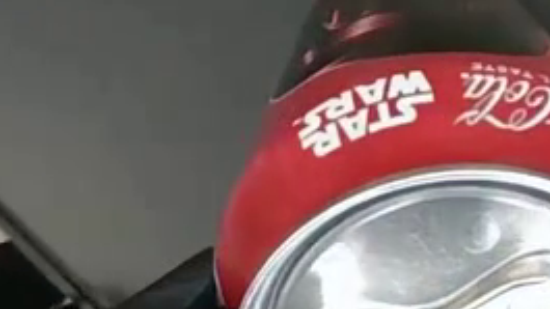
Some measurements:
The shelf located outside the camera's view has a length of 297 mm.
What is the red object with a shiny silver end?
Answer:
It is a metal beverage can.
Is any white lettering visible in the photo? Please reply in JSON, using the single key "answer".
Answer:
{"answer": "yes"}
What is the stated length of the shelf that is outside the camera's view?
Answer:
297 mm
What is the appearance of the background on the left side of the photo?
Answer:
The background on the left is a plain, dull grey area.
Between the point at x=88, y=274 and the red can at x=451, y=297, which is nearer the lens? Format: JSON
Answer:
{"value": "red can at x=451, y=297"}
